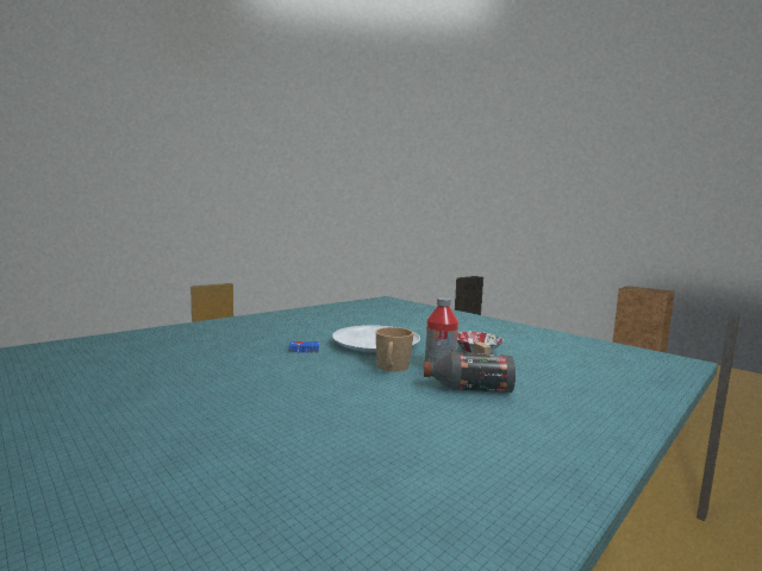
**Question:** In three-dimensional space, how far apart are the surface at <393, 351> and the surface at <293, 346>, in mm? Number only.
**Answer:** 259

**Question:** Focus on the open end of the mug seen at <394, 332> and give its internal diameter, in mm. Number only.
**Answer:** 76

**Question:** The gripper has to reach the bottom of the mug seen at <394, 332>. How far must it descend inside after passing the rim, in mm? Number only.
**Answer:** 74

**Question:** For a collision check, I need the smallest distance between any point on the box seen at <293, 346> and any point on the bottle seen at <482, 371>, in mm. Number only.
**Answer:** 289

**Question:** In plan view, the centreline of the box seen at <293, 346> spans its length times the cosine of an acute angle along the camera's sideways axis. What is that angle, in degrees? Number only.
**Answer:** 6

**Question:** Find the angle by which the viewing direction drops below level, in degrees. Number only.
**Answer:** 8

